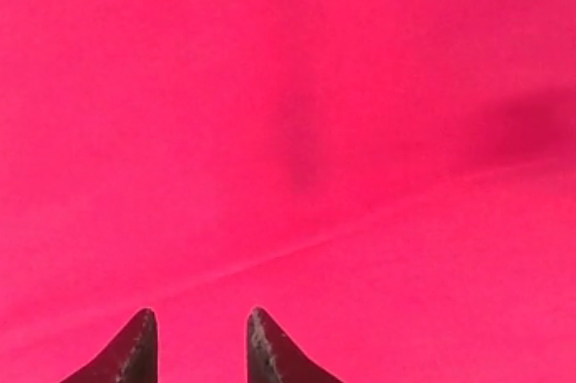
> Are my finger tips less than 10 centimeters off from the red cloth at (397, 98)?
Yes
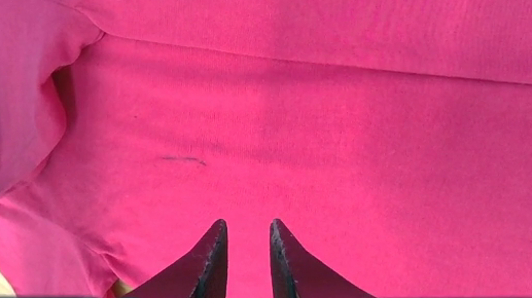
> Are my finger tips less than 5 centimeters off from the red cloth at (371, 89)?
No
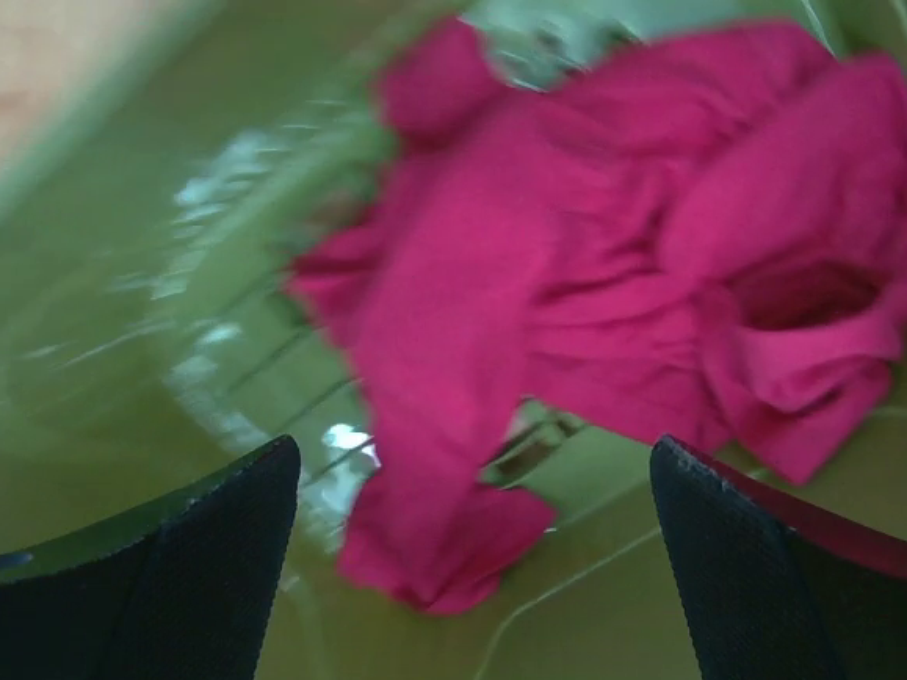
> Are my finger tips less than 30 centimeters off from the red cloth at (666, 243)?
Yes
